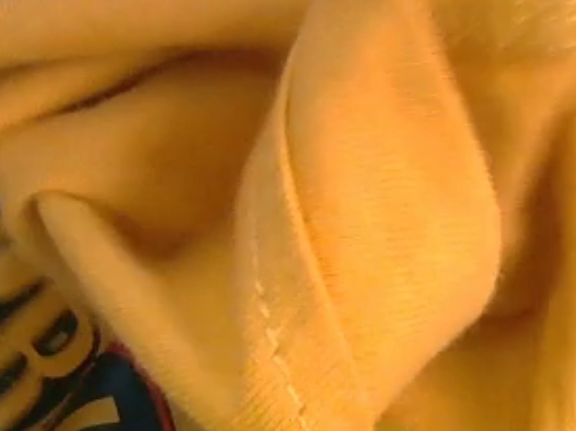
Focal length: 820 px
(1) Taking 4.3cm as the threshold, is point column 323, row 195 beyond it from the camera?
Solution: Yes.
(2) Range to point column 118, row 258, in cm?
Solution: Maybe 9.1cm.
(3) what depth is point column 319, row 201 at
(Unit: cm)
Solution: 7.1cm.
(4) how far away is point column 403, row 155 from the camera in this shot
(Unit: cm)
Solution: Its depth is about 7.1cm.
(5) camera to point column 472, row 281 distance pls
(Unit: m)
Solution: Somewhere near 0.073m.
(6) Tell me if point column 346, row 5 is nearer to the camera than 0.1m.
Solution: Yes.
